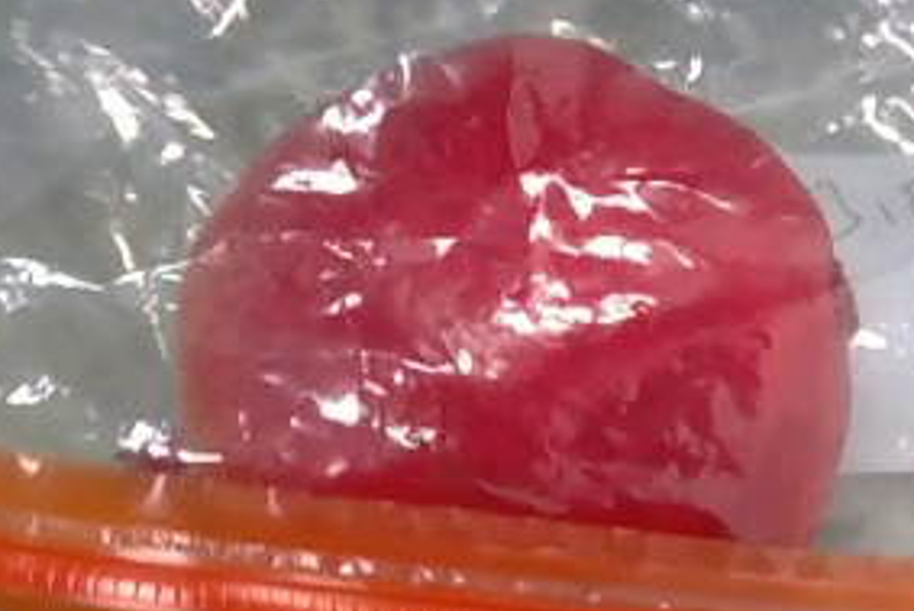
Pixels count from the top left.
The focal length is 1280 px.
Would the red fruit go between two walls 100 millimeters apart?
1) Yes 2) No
1) Yes

